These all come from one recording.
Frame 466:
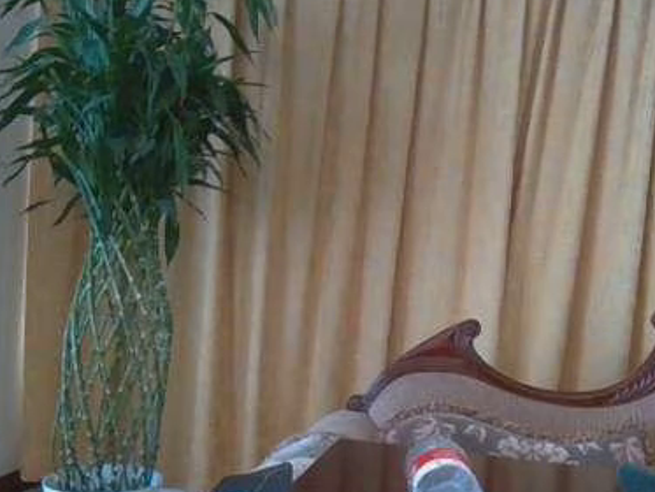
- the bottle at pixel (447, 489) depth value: 56 centimeters
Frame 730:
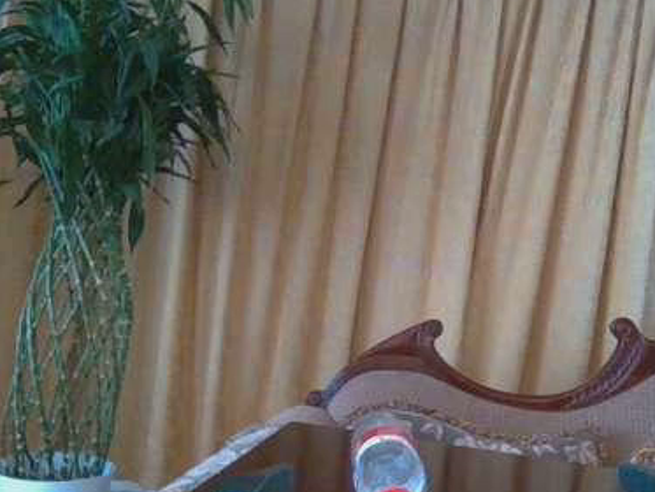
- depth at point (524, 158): 252 centimeters
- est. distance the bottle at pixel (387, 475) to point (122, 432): 236 centimeters
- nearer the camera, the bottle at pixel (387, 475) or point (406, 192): The bottle at pixel (387, 475)
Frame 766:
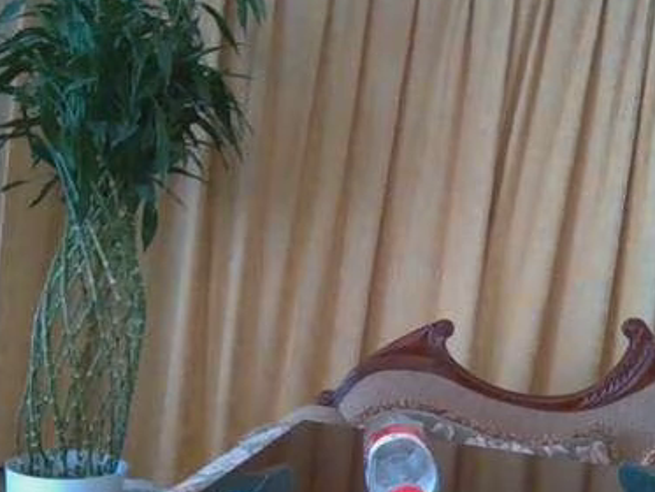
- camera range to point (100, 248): 205 centimeters
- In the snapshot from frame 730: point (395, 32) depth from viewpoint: 262 centimeters
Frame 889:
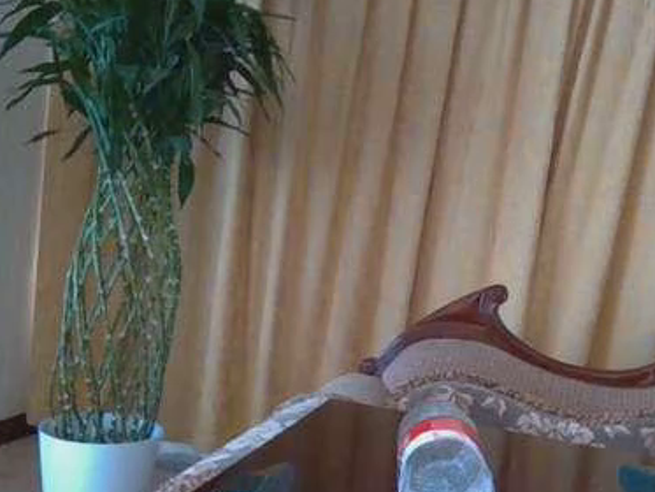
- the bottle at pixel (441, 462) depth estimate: 43 centimeters
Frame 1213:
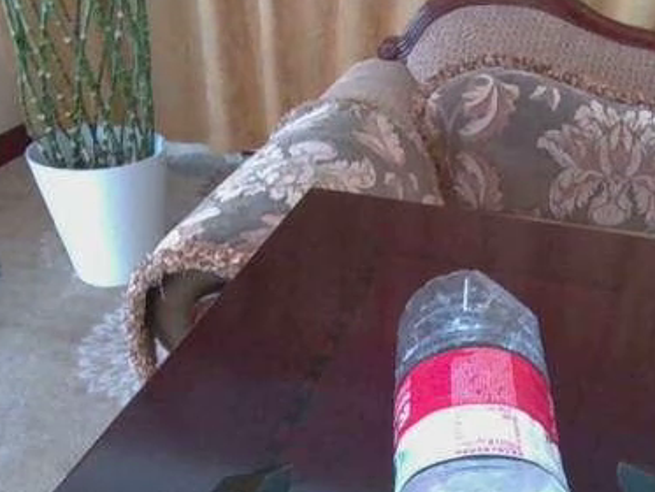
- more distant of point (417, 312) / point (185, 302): Point (185, 302)
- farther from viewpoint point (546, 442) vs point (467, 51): Point (467, 51)
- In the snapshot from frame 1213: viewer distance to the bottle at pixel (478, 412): 22 centimeters
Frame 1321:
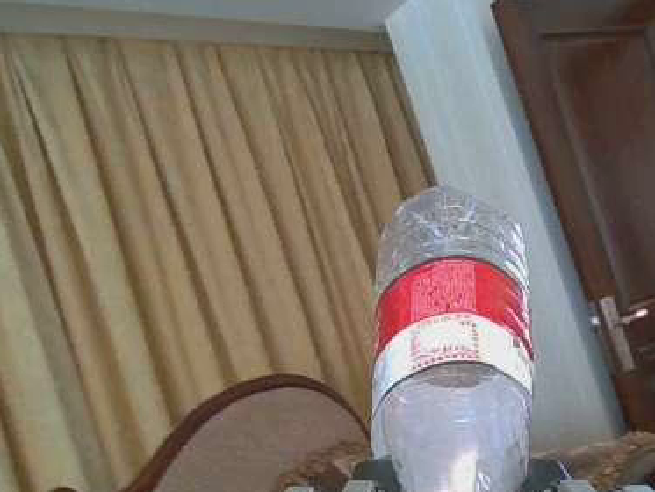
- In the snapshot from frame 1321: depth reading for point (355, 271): 279 centimeters
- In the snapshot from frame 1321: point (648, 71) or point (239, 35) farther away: Point (239, 35)
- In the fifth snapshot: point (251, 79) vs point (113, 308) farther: Point (251, 79)
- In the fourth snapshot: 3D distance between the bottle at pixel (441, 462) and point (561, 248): 202 centimeters
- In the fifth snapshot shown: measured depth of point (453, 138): 134 centimeters
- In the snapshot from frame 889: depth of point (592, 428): 154 centimeters
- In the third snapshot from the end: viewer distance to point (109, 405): 206 centimeters
